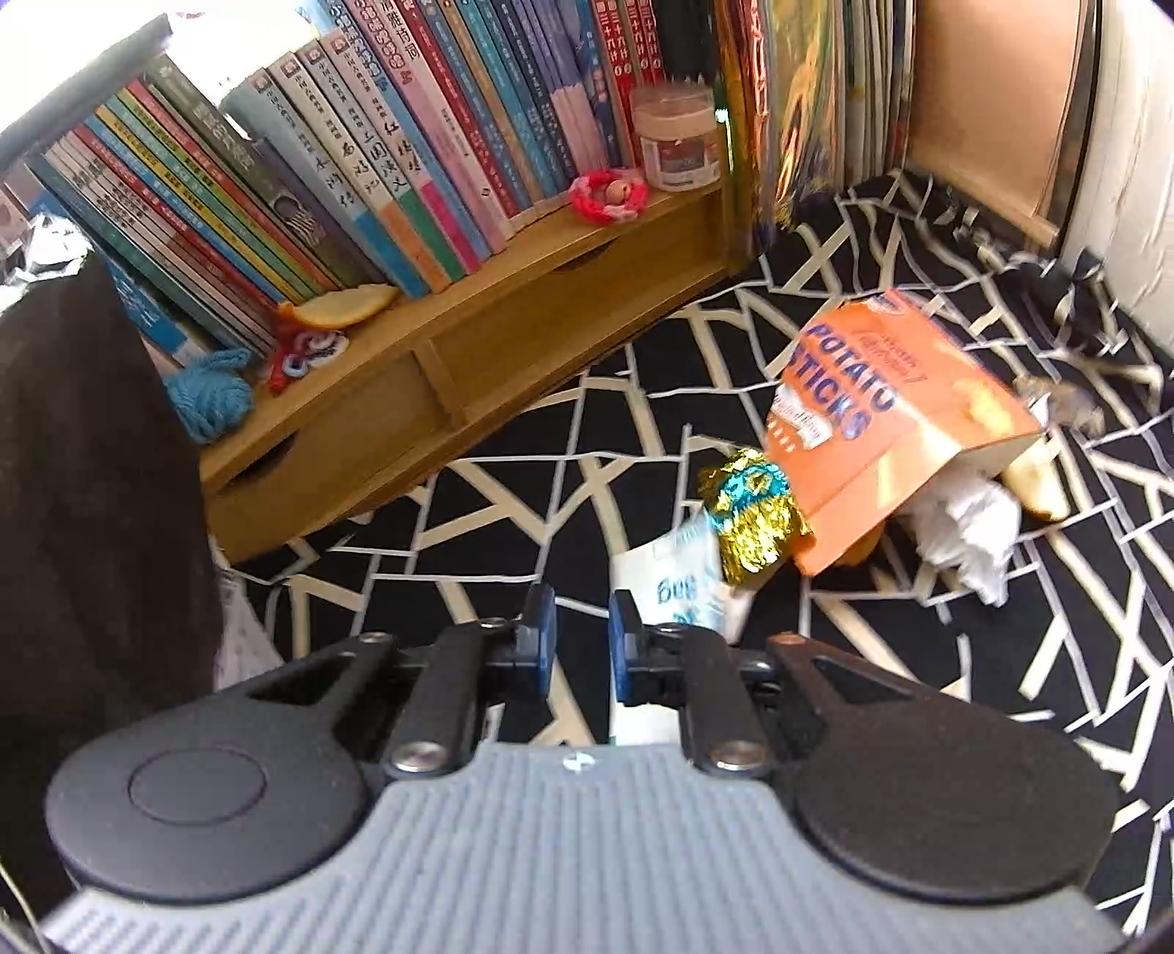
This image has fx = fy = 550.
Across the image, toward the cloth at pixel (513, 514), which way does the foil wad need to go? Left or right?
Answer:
Left
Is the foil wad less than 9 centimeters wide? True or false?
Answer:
True
